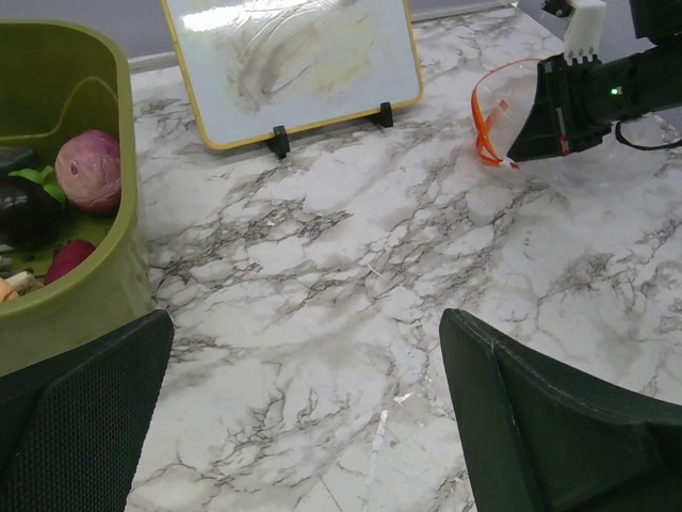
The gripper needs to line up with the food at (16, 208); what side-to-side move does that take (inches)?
Left 9.7 in.
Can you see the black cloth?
No.
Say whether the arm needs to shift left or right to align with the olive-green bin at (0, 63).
Left.
